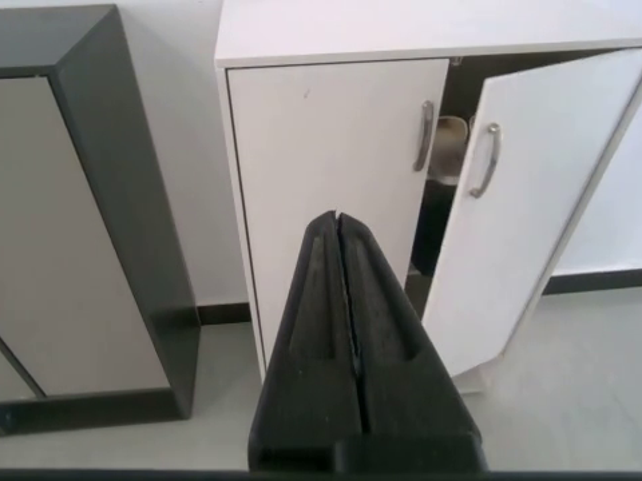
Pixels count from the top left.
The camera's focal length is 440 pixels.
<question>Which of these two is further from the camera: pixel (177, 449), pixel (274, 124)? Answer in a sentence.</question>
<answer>It's pixel (177, 449).</answer>
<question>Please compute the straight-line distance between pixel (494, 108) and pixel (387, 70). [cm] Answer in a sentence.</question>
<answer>That's roughly 16.6 centimeters.</answer>
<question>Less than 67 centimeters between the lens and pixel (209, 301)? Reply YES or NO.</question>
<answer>NO</answer>
